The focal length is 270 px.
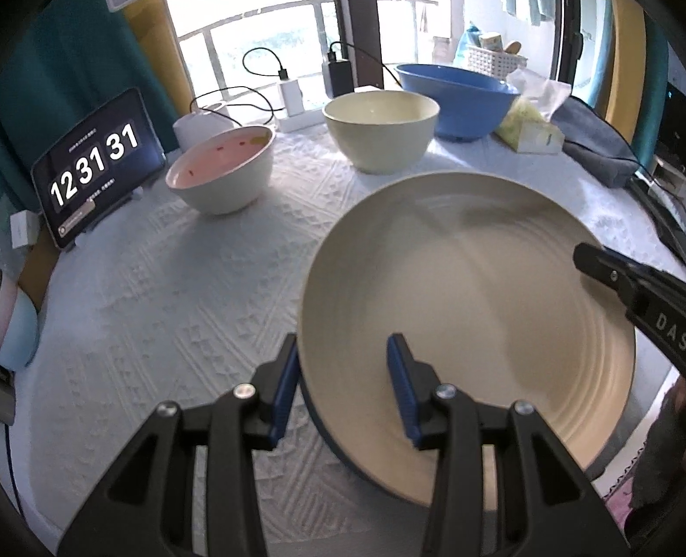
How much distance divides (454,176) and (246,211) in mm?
192

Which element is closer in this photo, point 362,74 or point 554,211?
point 554,211

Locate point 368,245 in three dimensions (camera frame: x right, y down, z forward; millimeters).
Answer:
(15, -19, 154)

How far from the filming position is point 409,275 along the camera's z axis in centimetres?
15.4

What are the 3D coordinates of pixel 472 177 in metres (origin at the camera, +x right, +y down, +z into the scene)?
(0.089, -0.068, 0.158)

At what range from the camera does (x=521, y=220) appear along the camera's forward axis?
154 millimetres

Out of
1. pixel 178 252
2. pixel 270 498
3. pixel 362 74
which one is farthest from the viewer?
pixel 362 74

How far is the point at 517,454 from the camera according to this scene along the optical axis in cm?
4.8

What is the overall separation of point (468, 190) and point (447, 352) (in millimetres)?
109

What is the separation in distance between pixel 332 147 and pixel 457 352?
0.278 m

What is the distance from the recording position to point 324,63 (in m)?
0.312

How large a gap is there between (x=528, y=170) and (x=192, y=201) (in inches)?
14.43

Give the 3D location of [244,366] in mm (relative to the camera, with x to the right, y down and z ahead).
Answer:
(-62, 56, 155)

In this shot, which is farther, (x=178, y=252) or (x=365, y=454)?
(x=178, y=252)

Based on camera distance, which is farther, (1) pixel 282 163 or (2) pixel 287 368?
(1) pixel 282 163

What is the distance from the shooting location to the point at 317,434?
12.9 centimetres

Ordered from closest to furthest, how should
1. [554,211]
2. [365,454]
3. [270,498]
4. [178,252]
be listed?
1. [365,454]
2. [270,498]
3. [554,211]
4. [178,252]

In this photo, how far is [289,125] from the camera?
0.344 meters

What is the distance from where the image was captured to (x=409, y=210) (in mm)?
163

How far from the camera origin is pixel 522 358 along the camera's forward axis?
0.421 ft

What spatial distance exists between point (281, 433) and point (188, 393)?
0.373 feet

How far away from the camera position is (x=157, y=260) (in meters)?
0.222

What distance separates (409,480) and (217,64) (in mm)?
2057
